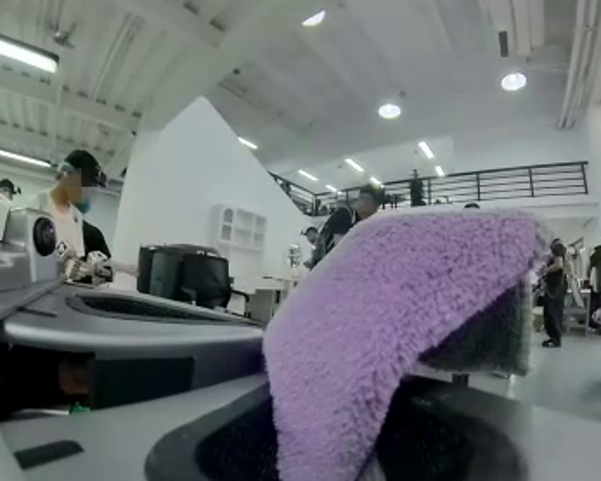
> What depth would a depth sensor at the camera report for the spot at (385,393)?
About 0.06 metres.
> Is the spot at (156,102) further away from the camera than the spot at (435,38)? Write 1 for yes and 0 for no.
0
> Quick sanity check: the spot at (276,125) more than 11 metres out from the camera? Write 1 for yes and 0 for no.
0
